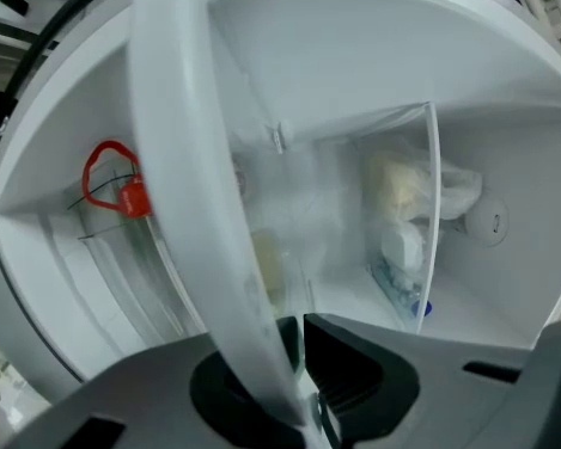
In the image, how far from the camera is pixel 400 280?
335 millimetres

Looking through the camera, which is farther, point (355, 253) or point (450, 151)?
point (355, 253)

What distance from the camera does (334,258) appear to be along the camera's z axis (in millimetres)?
532

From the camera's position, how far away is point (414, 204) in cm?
29.9

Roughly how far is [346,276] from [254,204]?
351 millimetres

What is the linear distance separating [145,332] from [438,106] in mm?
582

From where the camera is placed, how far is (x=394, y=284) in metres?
0.357

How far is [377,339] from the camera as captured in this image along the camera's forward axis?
6.3 centimetres

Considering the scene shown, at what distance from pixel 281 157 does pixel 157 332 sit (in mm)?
464

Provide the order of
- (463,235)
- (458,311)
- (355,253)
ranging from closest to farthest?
(458,311) → (463,235) → (355,253)

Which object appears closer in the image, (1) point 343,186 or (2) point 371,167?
(2) point 371,167

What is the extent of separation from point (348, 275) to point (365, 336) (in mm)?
501

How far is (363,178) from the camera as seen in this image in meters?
0.458

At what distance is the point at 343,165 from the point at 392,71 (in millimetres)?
356

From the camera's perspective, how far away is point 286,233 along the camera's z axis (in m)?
0.514

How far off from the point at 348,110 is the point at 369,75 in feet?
0.318

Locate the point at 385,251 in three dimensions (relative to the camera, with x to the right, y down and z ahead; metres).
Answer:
(0.248, 0.064, 0.382)

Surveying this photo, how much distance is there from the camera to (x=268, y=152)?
0.453 metres

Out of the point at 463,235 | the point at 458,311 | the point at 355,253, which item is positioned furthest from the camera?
the point at 355,253

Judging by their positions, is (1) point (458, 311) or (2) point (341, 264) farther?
(2) point (341, 264)

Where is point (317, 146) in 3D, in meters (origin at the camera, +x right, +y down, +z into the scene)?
(0.094, -0.206, 0.445)

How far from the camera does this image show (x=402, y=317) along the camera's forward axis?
1.050 ft

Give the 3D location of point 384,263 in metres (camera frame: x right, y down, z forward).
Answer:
(0.269, 0.101, 0.417)
